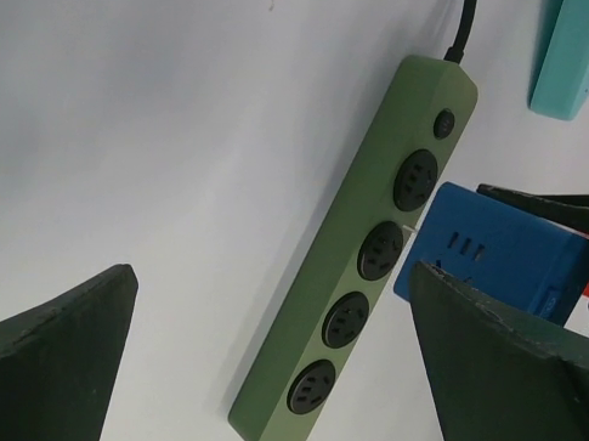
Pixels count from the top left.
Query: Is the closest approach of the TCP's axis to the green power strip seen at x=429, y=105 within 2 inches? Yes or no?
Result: no
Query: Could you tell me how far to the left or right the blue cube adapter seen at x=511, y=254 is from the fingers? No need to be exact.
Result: right 4 inches
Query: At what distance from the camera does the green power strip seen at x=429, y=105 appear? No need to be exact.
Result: 10 inches
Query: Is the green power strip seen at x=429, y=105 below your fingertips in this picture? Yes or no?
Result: no
